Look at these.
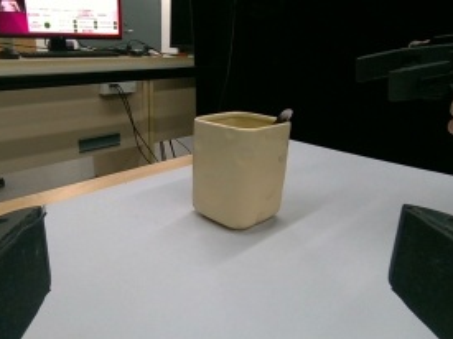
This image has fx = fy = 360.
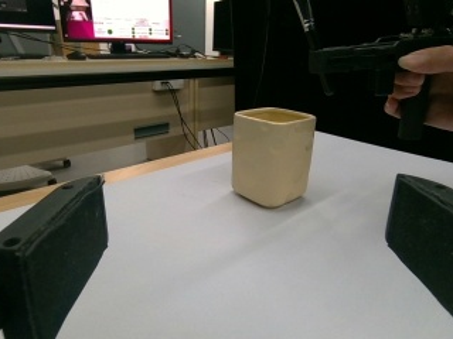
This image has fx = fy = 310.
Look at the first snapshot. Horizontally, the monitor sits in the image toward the left.
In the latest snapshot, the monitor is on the left.
